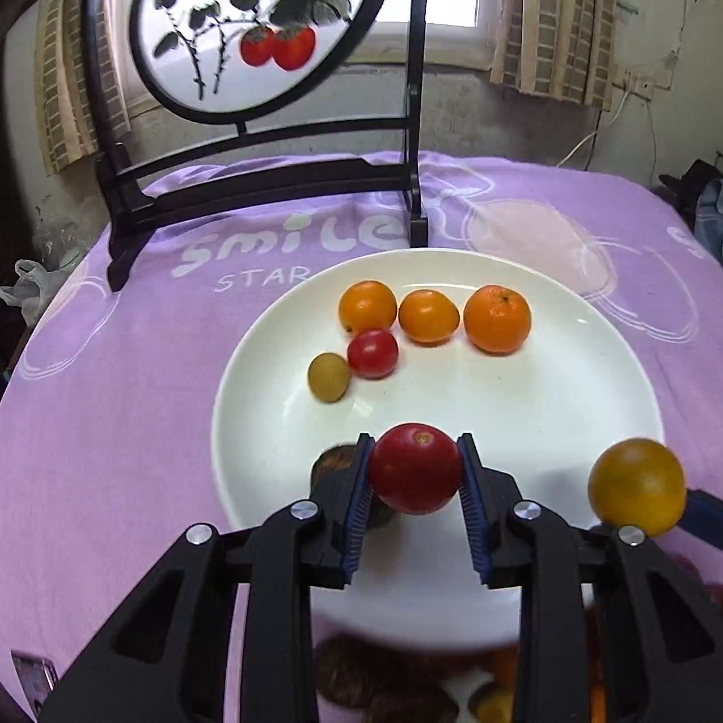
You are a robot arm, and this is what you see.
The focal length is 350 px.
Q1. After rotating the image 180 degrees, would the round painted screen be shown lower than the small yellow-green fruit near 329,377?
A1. yes

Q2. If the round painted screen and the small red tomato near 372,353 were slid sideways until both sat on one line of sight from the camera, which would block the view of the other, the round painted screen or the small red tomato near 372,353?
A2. the small red tomato

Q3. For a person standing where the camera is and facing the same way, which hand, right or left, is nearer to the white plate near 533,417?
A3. right

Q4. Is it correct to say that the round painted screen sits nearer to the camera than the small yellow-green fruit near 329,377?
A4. no

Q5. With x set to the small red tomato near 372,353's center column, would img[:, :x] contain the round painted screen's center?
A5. yes

